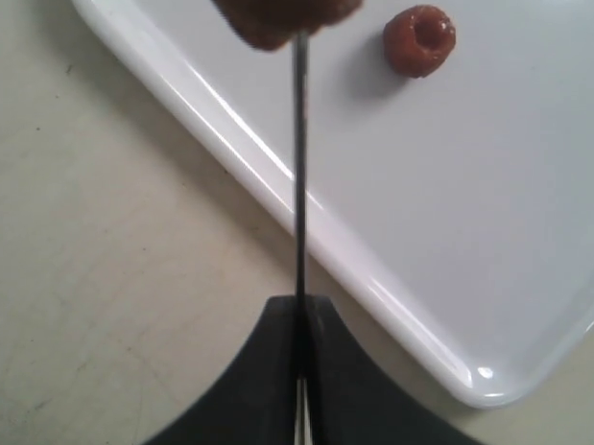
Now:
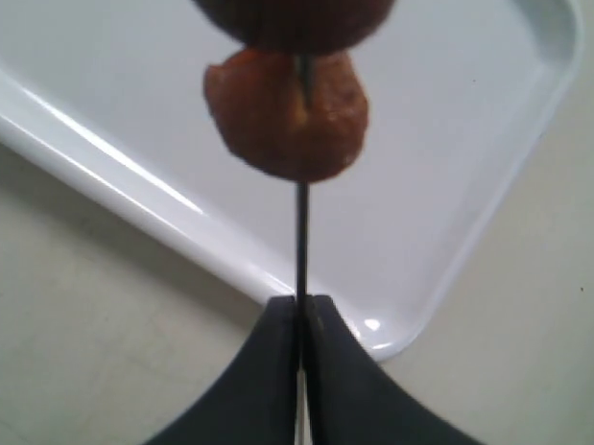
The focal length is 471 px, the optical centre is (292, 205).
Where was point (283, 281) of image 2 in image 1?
[409, 313]
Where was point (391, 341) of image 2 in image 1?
[500, 393]
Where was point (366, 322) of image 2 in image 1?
[479, 370]
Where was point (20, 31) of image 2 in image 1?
[243, 72]
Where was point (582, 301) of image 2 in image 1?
out of view
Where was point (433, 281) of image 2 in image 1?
[550, 343]
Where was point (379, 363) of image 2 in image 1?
[483, 411]
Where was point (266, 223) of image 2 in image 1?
[401, 257]
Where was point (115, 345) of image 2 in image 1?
hidden
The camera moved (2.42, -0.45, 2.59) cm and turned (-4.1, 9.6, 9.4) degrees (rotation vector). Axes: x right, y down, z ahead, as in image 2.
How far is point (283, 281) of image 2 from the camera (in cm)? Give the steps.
Match in image 1: (409, 313)
Lens distortion: small
With the camera's turn undone = (409, 313) rotated by (4.1, -9.6, -9.4) degrees = (340, 262)
Shift in x = 340 - 283 = 57 px
Pixels from centre = 340 - 292 = 48 px
Depth = (focal length × move right - pixels from centre × move ahead) / shift = (471 × 2.42 - 48 × 2.59) / 57 = (1139.82 - 124.32) / 57 = 1015.5 / 57 = 17.8 cm
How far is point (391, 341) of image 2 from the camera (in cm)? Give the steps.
Match in image 1: (500, 393)
Lens distortion: small
With the camera's turn undone = (500, 393) rotated by (4.1, -9.6, -9.4) degrees = (431, 318)
Shift in x = 431 - 391 = 40 px
Pixels from centre = 431 - 292 = 139 px
Depth = (focal length × move right - pixels from centre × move ahead) / shift = (471 × 2.42 - 139 × 2.59) / 40 = (1139.82 - 360.01) / 40 = 779.81 / 40 = 19.5 cm
